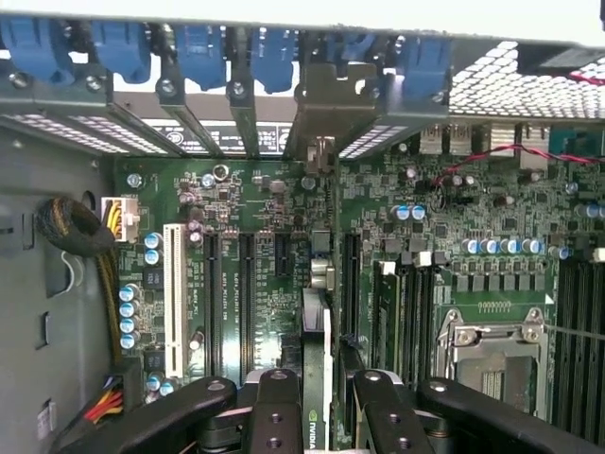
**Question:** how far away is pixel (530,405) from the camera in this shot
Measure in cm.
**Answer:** 24.3 centimeters.

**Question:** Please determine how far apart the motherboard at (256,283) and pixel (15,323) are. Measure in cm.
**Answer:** 11.7 centimeters.

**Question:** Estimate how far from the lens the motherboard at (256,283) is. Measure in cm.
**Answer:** 22.3 centimeters.

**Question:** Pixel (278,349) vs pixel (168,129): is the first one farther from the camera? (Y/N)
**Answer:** Y.

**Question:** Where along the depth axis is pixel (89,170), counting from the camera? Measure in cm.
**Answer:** 19.5 centimeters.

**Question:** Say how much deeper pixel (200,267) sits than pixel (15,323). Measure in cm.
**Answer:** 7.9 centimeters.

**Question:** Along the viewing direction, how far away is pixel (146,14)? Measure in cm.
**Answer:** 6.8 centimeters.

